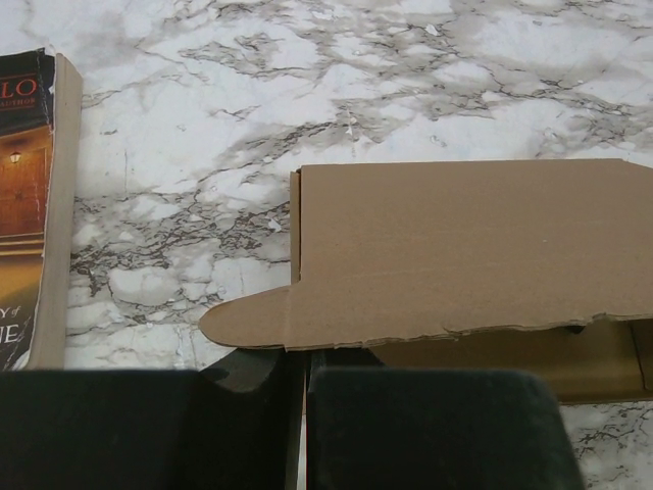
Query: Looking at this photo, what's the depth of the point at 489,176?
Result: 0.206 m
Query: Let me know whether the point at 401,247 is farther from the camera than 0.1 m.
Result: yes
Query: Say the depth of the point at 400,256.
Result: 0.123 m
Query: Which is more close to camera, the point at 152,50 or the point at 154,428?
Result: the point at 154,428
